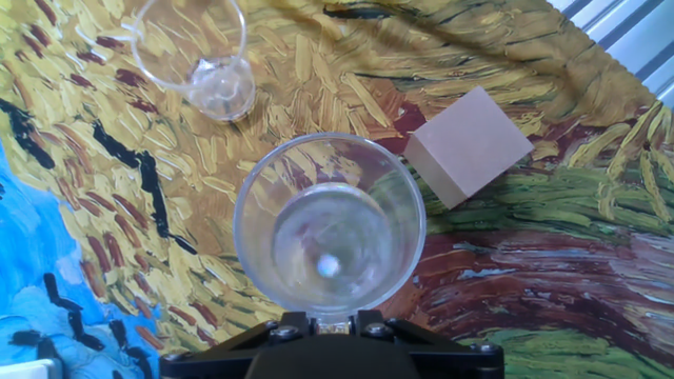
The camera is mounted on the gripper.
1. What is the depth value of point column 121, row 212? Reply in plain English.
Maybe 0.381 metres.
2. Straight-line distance, point column 74, row 84 to point column 529, row 182? Reply in plain English.
The distance is about 0.384 metres.
3. Give me the direct distance from point column 492, row 30 to point column 127, row 293. Reply in plain English.
It's about 0.366 metres.
4. How far apart are point column 173, row 166 and point column 121, row 212 in real space, point to point? Reply in plain English.
About 0.053 metres.
5. Find the depth of point column 127, row 293. Reply in plain English.
Around 0.369 metres.
6. What depth does the camera see point column 529, row 182 at? Reply in plain English.
Close to 0.380 metres.
